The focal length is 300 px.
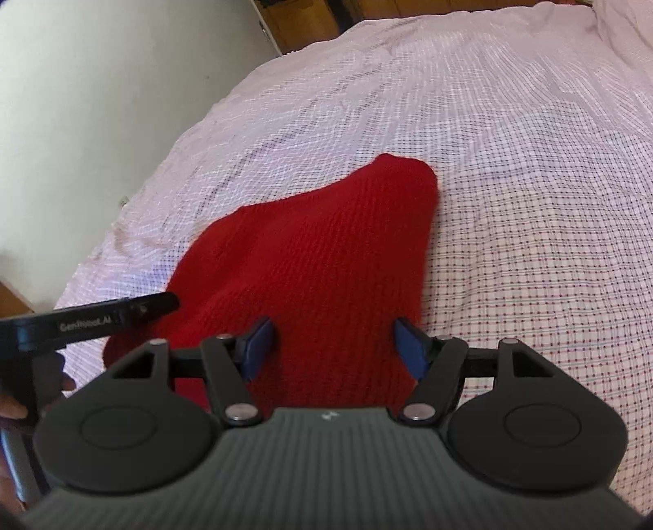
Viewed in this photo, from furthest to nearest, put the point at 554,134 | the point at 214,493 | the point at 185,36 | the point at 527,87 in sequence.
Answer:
1. the point at 185,36
2. the point at 527,87
3. the point at 554,134
4. the point at 214,493

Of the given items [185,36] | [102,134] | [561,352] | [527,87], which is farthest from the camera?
[185,36]

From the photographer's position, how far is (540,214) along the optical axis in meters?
0.209

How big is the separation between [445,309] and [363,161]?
0.221m

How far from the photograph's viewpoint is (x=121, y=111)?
149.8 cm

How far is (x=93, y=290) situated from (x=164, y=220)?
0.696ft

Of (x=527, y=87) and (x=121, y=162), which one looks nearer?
(x=527, y=87)

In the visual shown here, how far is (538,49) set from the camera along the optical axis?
39.2 centimetres

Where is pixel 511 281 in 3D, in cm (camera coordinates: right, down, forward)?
(12.9, 1.8, 18.9)

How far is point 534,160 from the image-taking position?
0.243 m

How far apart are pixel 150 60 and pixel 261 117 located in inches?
75.05

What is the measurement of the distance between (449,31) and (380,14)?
1953 mm

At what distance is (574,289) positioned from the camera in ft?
0.529

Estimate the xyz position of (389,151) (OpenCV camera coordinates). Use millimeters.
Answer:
(72, -128, 346)

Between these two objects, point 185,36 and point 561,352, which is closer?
point 561,352

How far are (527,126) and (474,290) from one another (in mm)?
225

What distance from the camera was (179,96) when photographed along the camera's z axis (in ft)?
6.251

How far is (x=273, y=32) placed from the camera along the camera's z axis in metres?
2.667

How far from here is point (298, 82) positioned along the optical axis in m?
0.714

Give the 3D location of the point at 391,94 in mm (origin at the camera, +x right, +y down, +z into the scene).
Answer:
(104, -276, 456)

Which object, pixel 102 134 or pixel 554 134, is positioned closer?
pixel 554 134

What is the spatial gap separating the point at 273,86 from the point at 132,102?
1.530 meters

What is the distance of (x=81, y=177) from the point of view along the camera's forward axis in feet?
4.341
